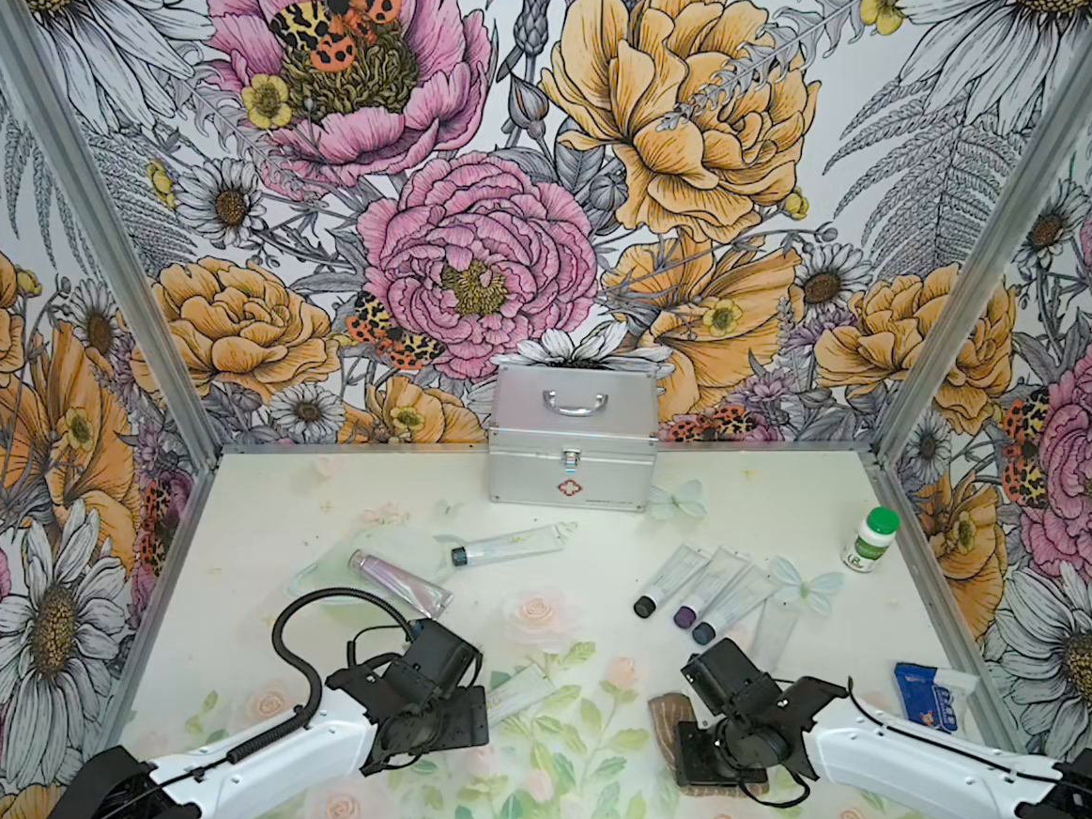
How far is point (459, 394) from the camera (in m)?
1.190
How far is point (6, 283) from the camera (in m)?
0.788
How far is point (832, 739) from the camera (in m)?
0.588
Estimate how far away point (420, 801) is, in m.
0.861
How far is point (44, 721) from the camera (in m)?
0.850
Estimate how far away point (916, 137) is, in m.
0.886
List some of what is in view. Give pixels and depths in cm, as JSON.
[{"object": "white bottle green cap", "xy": [875, 536], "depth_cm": 101.7}]
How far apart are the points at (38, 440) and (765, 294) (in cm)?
98.1
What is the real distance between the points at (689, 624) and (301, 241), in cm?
75.4
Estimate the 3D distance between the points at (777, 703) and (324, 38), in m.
0.853
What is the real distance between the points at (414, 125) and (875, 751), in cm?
83.6
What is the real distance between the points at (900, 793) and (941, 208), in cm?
78.7
